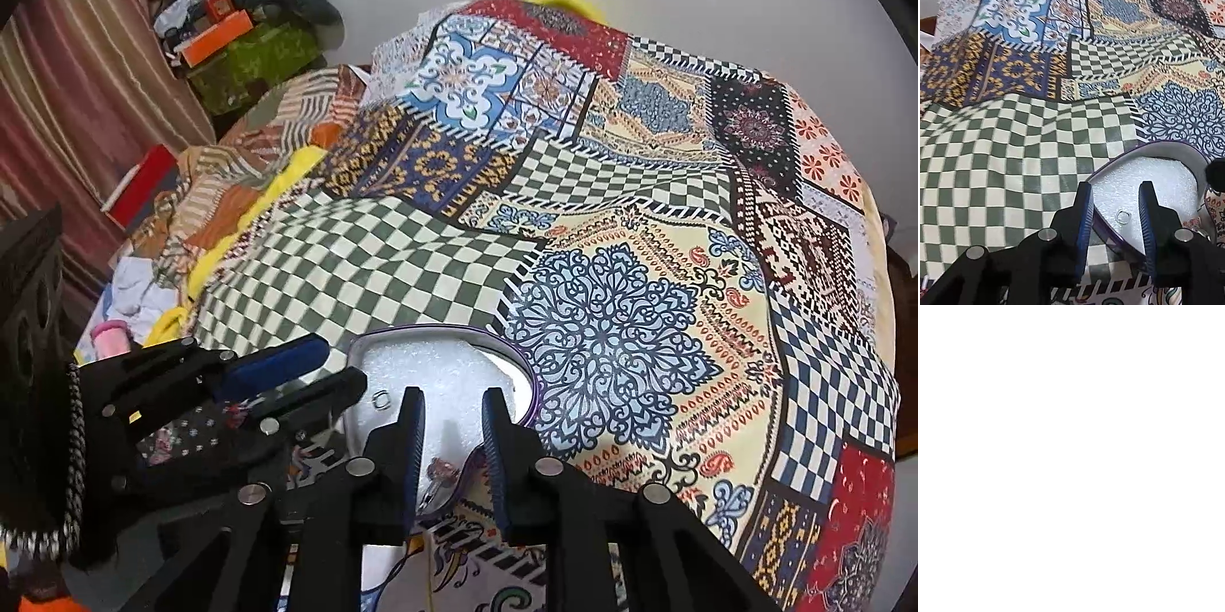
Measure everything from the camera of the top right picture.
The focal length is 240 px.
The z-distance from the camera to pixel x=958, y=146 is 8in.
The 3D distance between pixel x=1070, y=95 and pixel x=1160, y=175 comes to 6in.
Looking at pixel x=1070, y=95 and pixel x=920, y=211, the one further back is pixel x=1070, y=95.
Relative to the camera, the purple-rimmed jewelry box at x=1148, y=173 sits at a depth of 7in.
